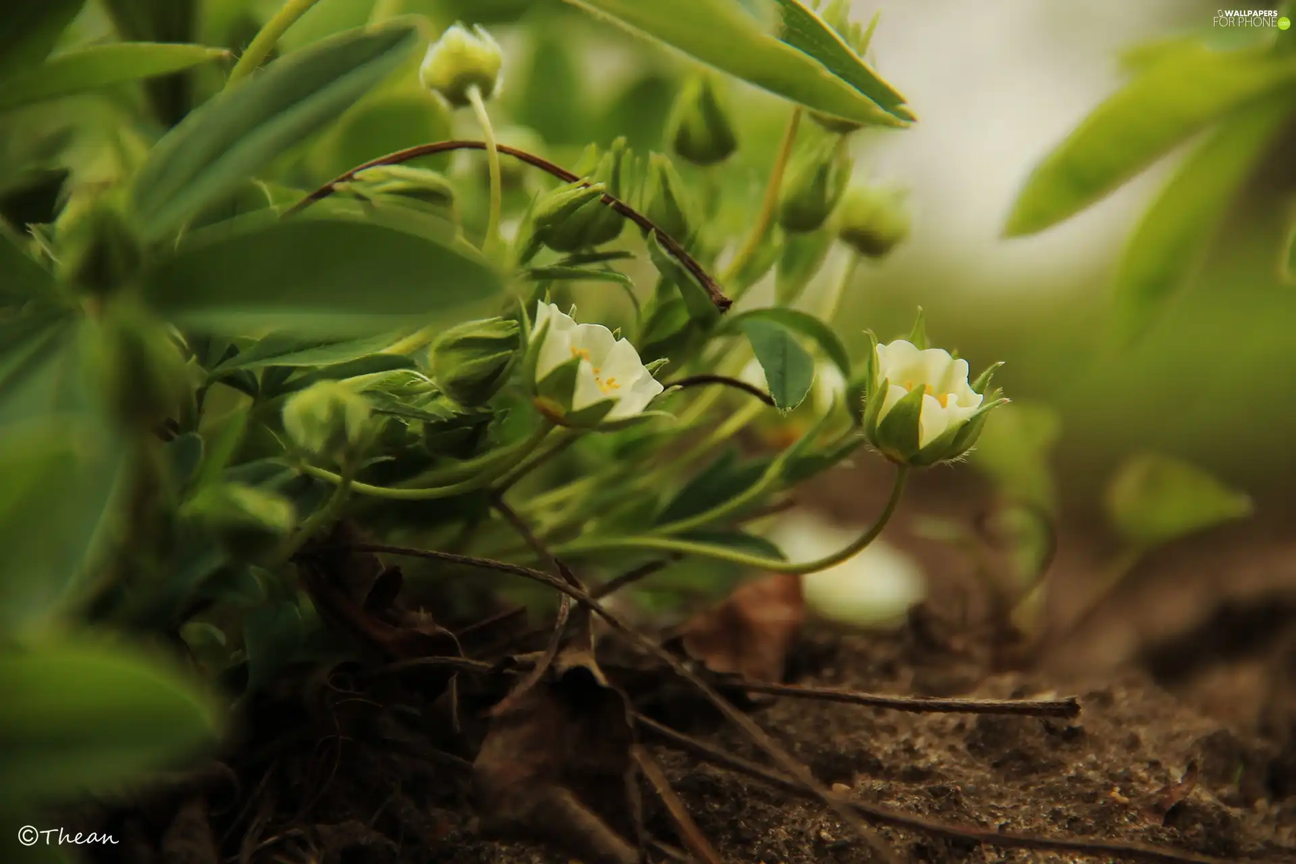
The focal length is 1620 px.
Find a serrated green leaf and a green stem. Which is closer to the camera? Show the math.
Serrated green leaf: at (316, 280), depth ≈ 15.7 cm
Green stem: at (743, 556), depth ≈ 20.3 cm
Comparison: 15.7 < 20.3
Closer: serrated green leaf
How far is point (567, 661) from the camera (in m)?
0.195
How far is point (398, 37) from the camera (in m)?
0.172
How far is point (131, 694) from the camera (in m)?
0.139
